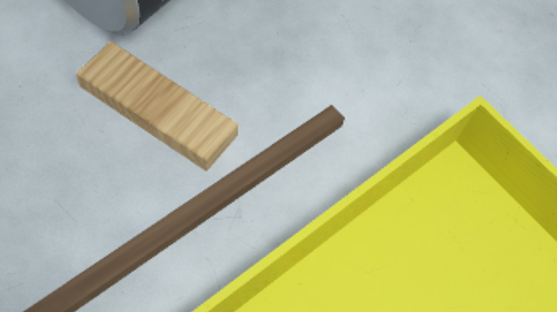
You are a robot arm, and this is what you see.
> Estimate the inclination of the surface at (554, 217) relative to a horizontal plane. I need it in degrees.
90
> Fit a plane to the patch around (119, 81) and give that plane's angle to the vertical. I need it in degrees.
90
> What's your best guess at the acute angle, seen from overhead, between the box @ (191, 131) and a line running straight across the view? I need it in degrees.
35
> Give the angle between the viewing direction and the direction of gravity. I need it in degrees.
29
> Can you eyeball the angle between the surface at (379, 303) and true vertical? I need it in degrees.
90
